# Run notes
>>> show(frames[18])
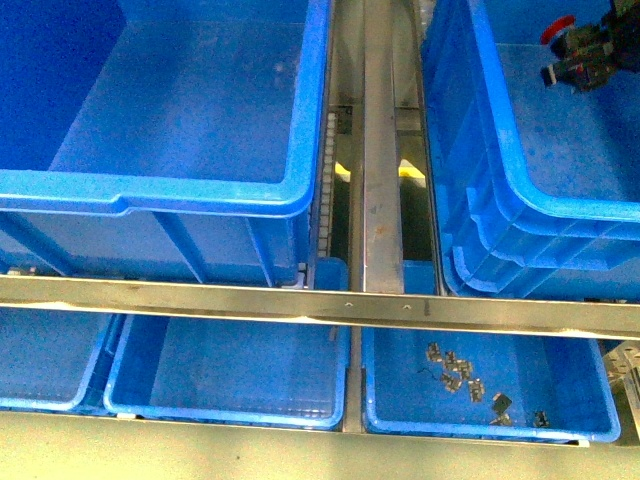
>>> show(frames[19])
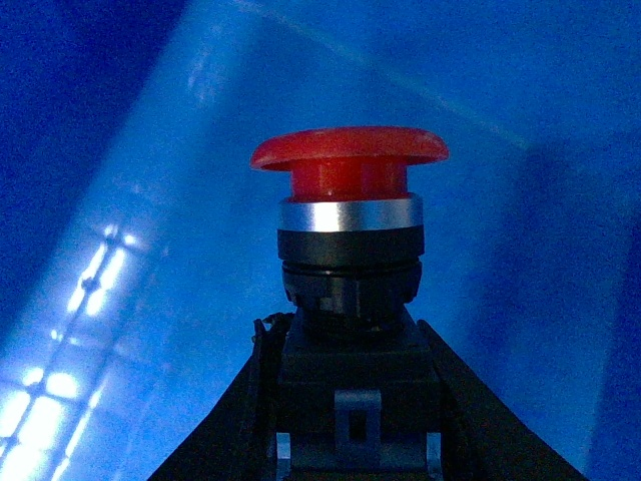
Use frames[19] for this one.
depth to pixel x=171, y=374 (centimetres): 19.0
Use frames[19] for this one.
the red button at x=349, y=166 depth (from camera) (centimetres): 7.7
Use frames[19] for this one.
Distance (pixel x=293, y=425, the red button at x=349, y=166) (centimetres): 5.1
